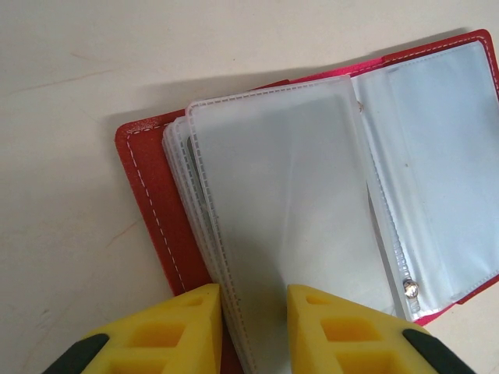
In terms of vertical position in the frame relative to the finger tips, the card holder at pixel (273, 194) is further up.
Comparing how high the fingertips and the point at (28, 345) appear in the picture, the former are higher.
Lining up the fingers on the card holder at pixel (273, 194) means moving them 1 cm right and 3 cm up.
